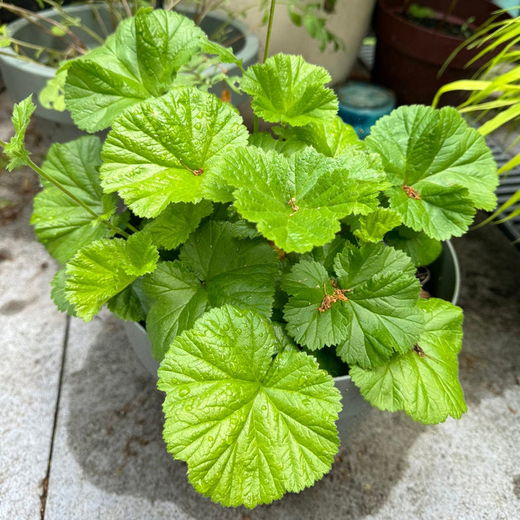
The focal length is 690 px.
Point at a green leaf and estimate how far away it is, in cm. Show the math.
Location: (246, 411)
Edges: (195, 325), (296, 491)
Span in the image = √((296 - 195)² + (491 - 325)²) = 194 px
Actual span ≈ 14.0 cm
Depth = focal length · actual span / span in the image = 690 · 14.0 / 194 = 49.8 cm
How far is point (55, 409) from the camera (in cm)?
71.8
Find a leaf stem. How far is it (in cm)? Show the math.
Location: (71, 195)
Edges: (1, 141), (127, 237)
Span in the image = √((127 - 1)² + (237 - 141)²) = 158 px
Actual span ≈ 12.6 cm
Depth = focal length · actual span / span in the image = 690 · 12.6 / 158 = 55.0 cm
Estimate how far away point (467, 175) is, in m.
0.589
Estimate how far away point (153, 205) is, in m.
0.502
